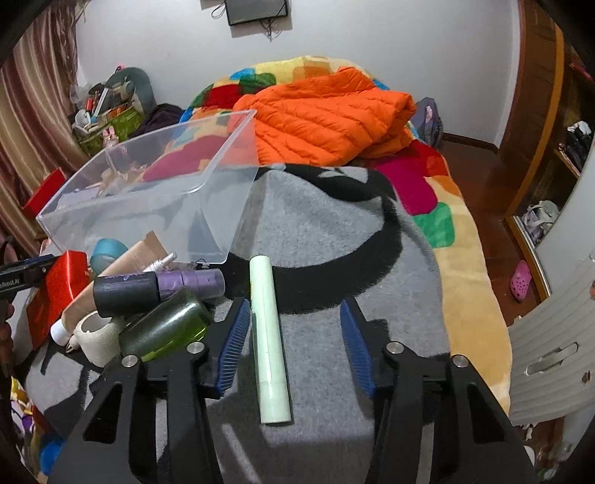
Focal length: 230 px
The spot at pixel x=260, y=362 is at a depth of eleven centimetres.
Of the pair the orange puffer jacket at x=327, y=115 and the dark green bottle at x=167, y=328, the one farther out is the orange puffer jacket.
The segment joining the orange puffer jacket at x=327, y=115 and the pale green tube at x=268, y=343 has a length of forty-four centimetres.
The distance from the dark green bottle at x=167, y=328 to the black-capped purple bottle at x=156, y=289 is three centimetres.
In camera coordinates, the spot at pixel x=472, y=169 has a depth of one hundred twenty-eight centimetres.
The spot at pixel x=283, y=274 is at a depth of sixteen centimetres.
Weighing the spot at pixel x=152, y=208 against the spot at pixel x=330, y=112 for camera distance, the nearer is the spot at pixel x=152, y=208.
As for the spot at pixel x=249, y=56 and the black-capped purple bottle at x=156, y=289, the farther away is the spot at pixel x=249, y=56.
